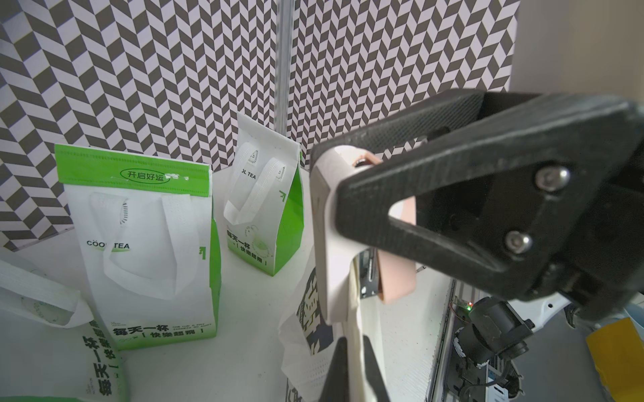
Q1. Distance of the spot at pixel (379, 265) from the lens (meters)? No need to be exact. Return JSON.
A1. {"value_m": 0.09}

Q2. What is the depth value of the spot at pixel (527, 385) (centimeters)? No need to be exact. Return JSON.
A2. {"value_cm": 43}

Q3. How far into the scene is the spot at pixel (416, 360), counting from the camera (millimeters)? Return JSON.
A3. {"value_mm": 416}

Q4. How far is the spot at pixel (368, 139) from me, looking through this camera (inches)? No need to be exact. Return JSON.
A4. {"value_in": 4}

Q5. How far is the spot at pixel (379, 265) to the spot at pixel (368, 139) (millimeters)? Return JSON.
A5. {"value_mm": 47}

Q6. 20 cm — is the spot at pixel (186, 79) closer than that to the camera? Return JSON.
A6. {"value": false}

